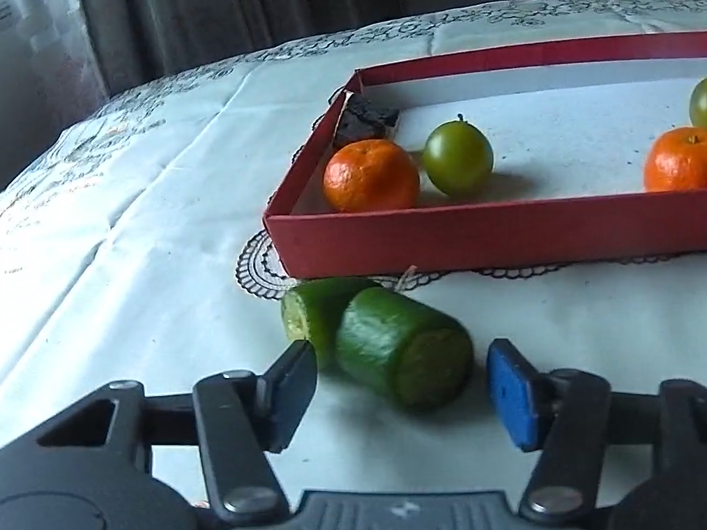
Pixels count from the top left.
- If someone wrongly assumed the green tomato at pixel (455, 152) and the cut green fruit chunk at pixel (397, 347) were equally far from the camera, would they overestimate or underestimate how big the green tomato at pixel (455, 152) is compared with the cut green fruit chunk?
- Underestimate
- Moving straight at a fixed speed, which of the cut green fruit chunk or the green tomato at pixel (455, 152) would take the camera fewer seconds to touch?
- The cut green fruit chunk
- If y coordinates were measured upward from the bottom edge of the photo, which of the tangerine at pixel (370, 173) or the cut green fruit chunk would have the larger y?
- The tangerine
- If a loop walks image rows from top to bottom, which of the cut green fruit chunk or the tangerine at pixel (370, 173) does it hit first?
- The tangerine
